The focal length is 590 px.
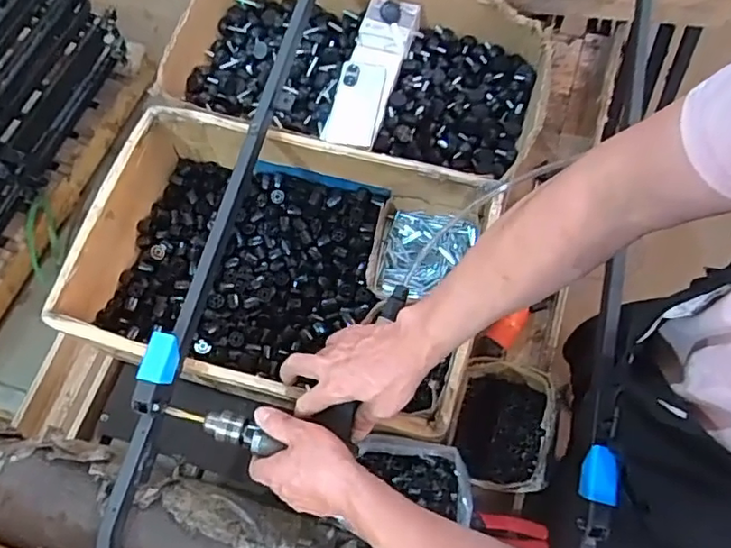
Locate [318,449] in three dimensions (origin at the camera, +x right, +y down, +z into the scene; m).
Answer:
(-0.046, 0.170, 0.576)

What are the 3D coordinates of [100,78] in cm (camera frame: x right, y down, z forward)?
(-79.2, -58.4, 177.3)

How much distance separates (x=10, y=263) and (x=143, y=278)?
3.149ft

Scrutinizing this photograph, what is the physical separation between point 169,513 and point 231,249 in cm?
39.6

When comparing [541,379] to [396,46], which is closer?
[541,379]

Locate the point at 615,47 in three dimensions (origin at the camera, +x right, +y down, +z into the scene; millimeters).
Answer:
(447, -405, 1059)

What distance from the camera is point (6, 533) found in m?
0.64

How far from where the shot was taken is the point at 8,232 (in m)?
1.65

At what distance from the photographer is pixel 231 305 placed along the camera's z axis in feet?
2.79

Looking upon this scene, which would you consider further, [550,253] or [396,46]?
[396,46]

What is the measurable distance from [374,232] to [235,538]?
1.473ft

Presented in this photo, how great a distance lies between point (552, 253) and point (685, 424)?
0.17 meters

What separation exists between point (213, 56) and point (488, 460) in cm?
79.8

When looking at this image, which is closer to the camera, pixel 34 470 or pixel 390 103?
pixel 34 470

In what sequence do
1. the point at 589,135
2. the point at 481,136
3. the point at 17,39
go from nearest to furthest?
1. the point at 481,136
2. the point at 589,135
3. the point at 17,39

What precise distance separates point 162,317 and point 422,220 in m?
0.40

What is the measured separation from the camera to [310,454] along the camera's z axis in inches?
22.61

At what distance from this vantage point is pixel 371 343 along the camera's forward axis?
61.0 centimetres

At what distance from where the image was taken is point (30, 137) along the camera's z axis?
164.0 centimetres

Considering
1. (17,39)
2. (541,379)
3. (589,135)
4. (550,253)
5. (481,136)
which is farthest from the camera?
(17,39)

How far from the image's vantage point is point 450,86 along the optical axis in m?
0.98

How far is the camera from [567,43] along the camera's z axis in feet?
3.62

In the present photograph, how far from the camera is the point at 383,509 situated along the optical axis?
52.7 centimetres
